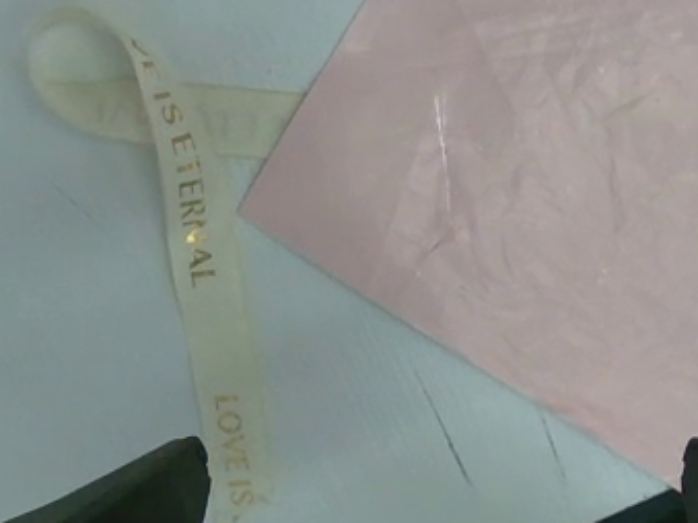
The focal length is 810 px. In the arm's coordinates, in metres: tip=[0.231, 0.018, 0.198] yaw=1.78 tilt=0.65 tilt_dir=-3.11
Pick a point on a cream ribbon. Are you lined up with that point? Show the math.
Cream ribbon: pixel (192, 124)
Spot straight below the gripper: (390, 295)
Gap right in the image ≈ -0.072 m
Gap up in the image ≈ 0.066 m
Image right, in the arm's axes = (cos(yaw), sin(yaw)) = (cos(1.78), sin(1.78)) = (-0.208, 0.978)
Image up, in the arm's axes = (-sin(yaw), cos(yaw)) = (-0.978, -0.208)
Move = gap right × image right + gap up × image up = -0.072 × (-0.208, 0.978) + 0.066 × (-0.978, -0.208) = (-0.050, -0.084) m
Goal = tip + move = (0.231, 0.018) + (-0.050, -0.084) = (0.181, -0.066) m
Distance to move = √((-0.050)² + (-0.084)²) = 0.098 m
Lined up (within 0.02 m)? 0.098 ≥ 0.02, so no
